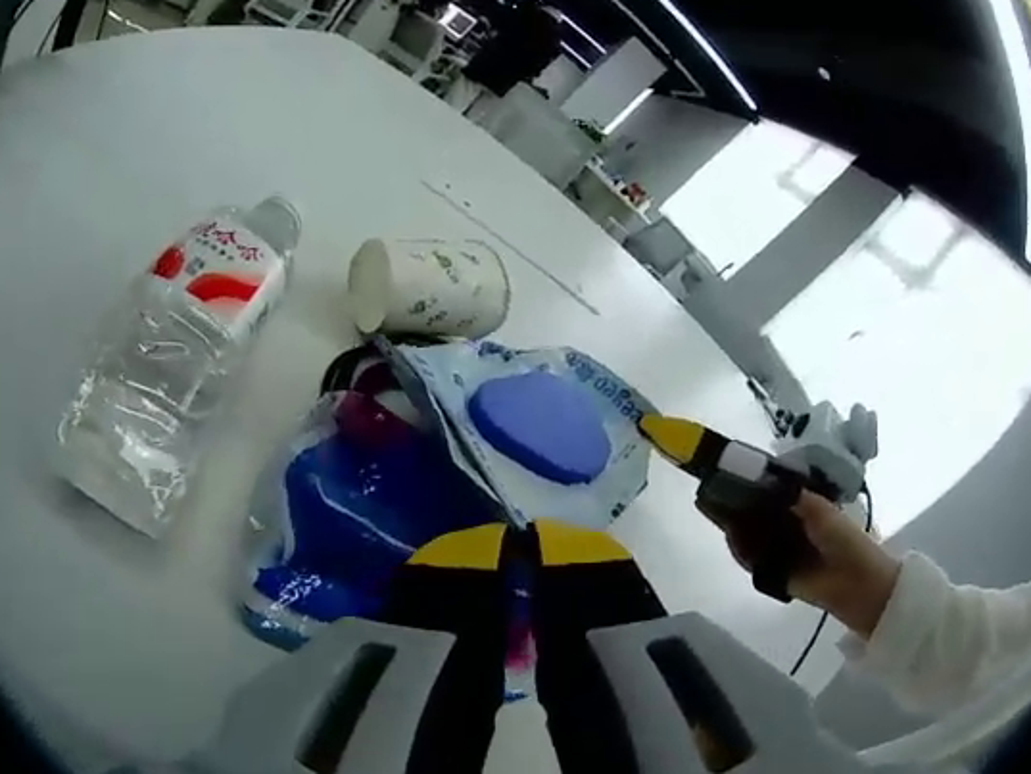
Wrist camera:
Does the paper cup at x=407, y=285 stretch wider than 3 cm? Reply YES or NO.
YES.
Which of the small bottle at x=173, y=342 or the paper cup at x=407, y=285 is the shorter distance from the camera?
The small bottle.
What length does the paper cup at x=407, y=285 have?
9.7 cm.
